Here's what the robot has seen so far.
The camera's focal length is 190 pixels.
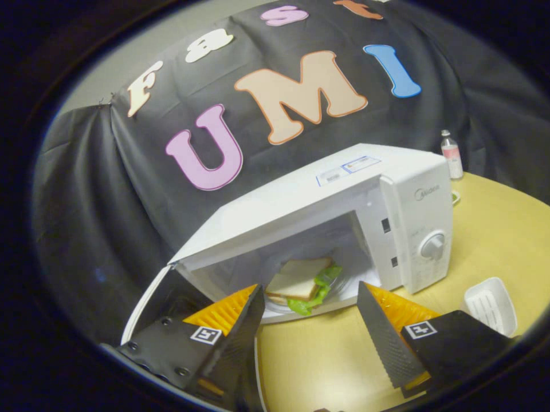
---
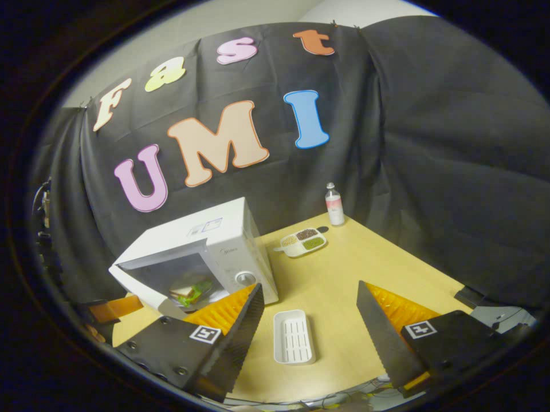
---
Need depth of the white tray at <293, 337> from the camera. 28.7 cm.
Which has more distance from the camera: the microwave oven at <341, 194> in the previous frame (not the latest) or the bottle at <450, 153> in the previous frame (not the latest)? The bottle, it's more distant.
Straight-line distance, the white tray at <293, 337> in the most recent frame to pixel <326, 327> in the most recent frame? They're about 7.5 cm apart.
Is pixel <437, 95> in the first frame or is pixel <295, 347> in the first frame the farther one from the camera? Pixel <437, 95> in the first frame is further away.
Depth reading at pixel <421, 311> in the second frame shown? Roughly 6.6 cm.
